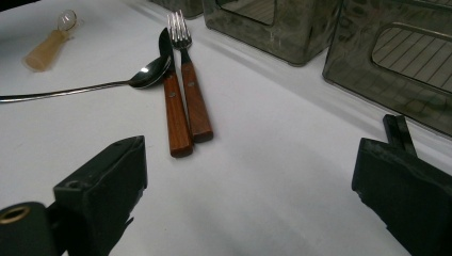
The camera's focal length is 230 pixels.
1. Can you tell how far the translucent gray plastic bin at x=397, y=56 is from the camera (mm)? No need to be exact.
220
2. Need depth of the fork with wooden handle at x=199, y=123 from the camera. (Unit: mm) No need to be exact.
175
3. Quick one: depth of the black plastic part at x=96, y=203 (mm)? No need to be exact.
66
